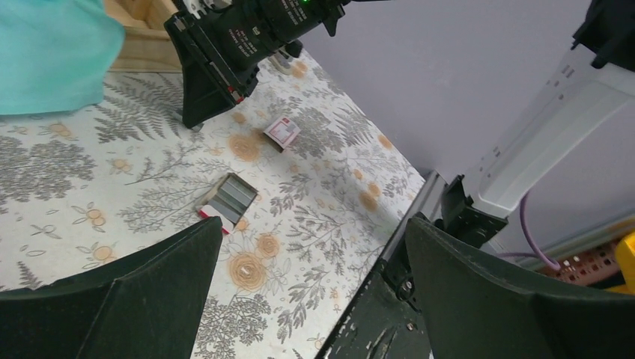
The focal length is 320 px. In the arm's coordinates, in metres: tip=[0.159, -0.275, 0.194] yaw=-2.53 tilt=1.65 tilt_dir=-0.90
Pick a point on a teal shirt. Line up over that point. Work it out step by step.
Teal shirt: pixel (60, 35)
Going straight down, the gripper lands at: (186, 342)
Offset right in the image ≈ -0.203 m
Offset up in the image ≈ 0.212 m
Image right, in the arm's axes = (cos(yaw), sin(yaw)) = (cos(-2.53), sin(-2.53)) = (-0.819, -0.574)
Image up, in the arm's axes = (-sin(yaw), cos(yaw)) = (0.574, -0.819)
Move = offset right · image right + offset up · image up = -0.203 · (-0.819, -0.574) + 0.212 · (0.574, -0.819) = (0.288, -0.057) m
Goal = tip + move = (0.159, -0.275) + (0.288, -0.057) = (0.447, -0.332) m
Length of the move = √(0.288² + (-0.057)²) = 0.294 m
Already lined up (within 0.02 m)? 0.294 ≥ 0.02, so no
